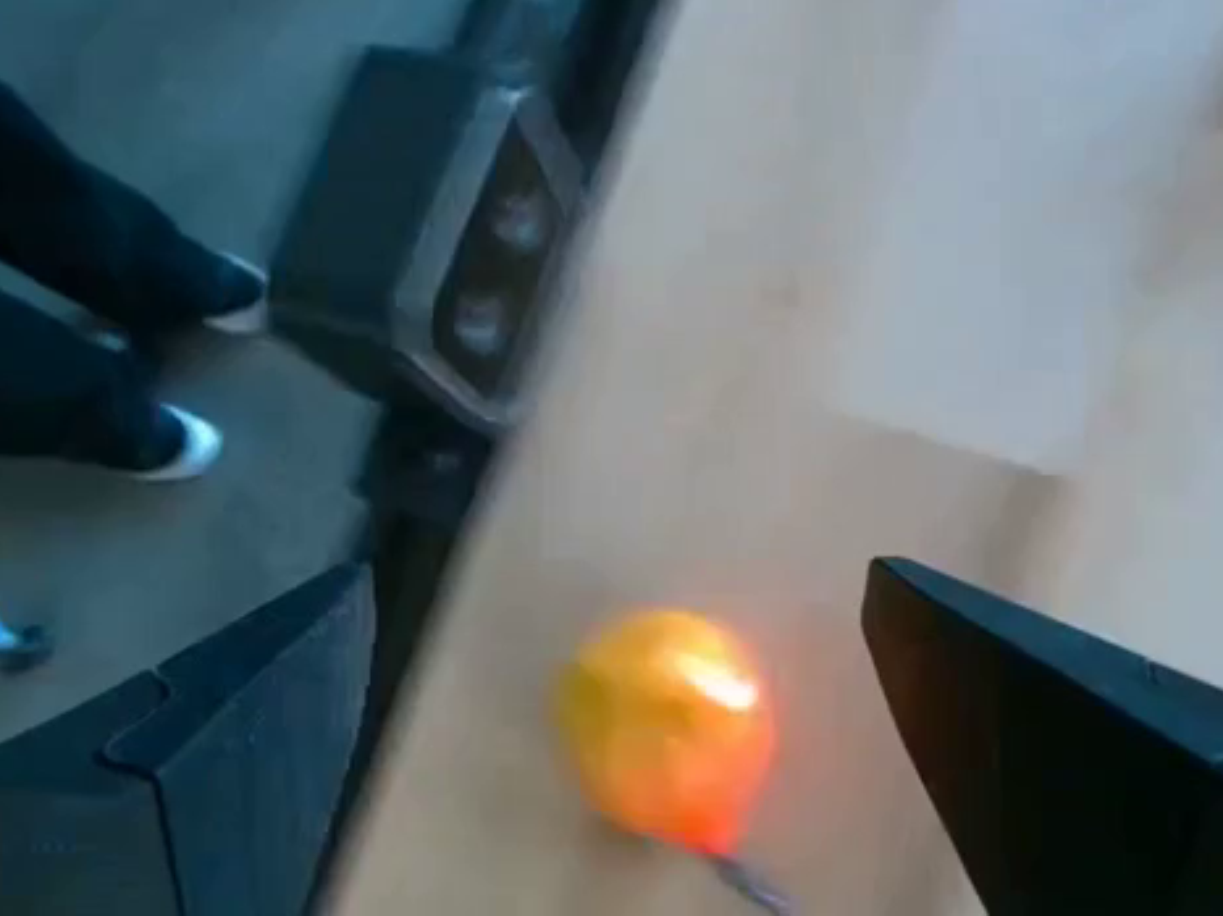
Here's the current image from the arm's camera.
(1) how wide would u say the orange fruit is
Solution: 31 millimetres
